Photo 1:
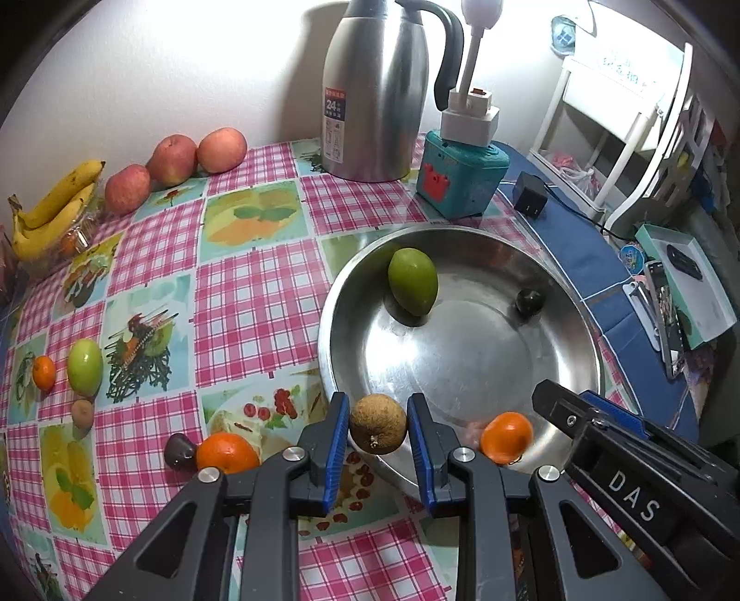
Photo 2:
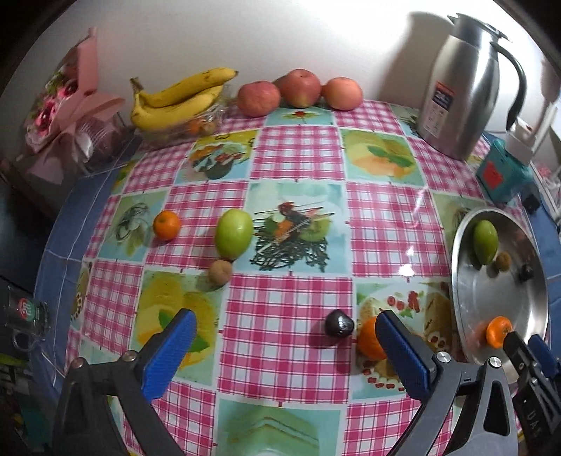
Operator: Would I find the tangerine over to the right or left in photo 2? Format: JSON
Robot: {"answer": "right"}
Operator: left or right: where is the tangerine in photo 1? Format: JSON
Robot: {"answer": "left"}
